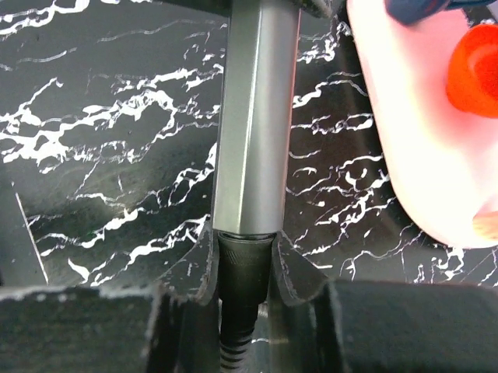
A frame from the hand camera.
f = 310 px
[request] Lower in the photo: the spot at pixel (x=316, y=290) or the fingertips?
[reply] the spot at pixel (x=316, y=290)
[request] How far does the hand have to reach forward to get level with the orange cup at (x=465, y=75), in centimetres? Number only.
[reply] 21.7
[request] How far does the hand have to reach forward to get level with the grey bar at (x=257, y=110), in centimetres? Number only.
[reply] 1.1
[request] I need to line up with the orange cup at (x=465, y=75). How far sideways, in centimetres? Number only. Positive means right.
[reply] +23.0
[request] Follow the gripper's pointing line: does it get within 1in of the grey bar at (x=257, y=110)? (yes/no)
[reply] no
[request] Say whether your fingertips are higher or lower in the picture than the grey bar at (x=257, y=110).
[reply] lower
